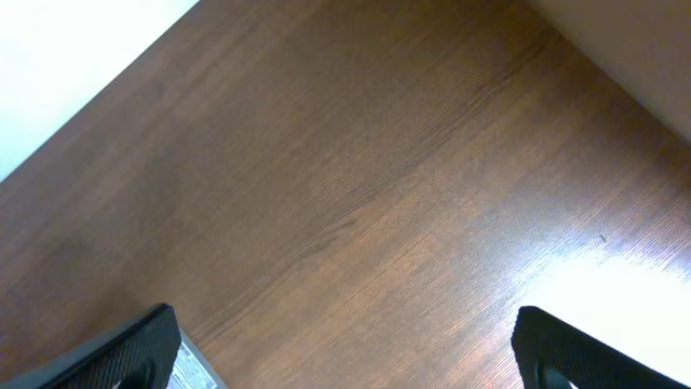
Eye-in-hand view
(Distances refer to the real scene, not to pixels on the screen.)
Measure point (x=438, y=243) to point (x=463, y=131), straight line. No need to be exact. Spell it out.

one hundred fifty-five millimetres

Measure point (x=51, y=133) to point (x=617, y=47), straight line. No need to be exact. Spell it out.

eight hundred fourteen millimetres

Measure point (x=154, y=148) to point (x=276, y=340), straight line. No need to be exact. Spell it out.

three hundred thirty-six millimetres

